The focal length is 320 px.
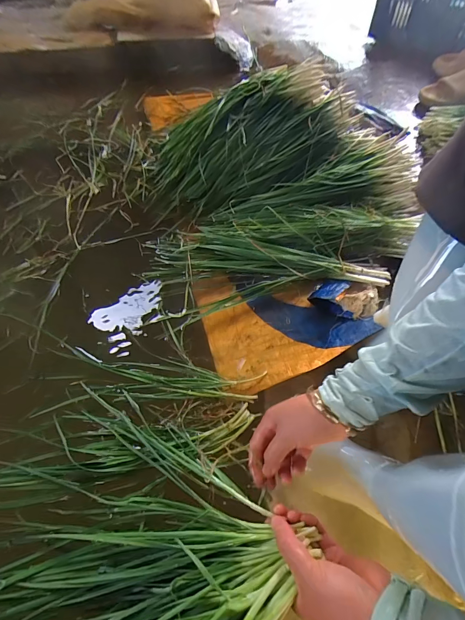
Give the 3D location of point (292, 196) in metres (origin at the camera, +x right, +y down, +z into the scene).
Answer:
(0.121, -0.230, 0.650)

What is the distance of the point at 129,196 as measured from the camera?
2.364 ft

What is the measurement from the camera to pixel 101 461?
0.42m

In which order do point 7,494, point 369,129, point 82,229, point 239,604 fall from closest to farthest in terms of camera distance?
point 239,604 < point 7,494 < point 82,229 < point 369,129

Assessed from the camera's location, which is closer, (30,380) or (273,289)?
(30,380)

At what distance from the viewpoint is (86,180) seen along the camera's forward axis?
75.2cm

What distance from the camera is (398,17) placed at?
3.355ft

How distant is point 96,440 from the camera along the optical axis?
1.432ft

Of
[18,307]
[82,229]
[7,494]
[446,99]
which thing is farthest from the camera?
[446,99]

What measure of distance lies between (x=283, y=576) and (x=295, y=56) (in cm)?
147.0

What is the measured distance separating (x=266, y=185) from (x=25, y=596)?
72.6cm

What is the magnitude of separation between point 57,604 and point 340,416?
36.3 cm

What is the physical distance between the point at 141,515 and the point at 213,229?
495 millimetres

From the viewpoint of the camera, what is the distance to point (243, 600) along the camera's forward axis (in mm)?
294

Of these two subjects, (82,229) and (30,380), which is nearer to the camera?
(30,380)

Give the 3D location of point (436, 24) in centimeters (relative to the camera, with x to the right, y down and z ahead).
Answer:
(63.7, -89.1, 100.4)

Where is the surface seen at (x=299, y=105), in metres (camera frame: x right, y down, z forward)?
(0.143, -0.440, 0.691)

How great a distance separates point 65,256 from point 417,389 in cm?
61.6

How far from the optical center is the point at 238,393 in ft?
1.59

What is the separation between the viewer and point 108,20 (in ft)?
3.62

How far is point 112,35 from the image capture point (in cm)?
101.0

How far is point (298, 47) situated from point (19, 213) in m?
1.13

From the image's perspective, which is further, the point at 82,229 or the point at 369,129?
the point at 369,129
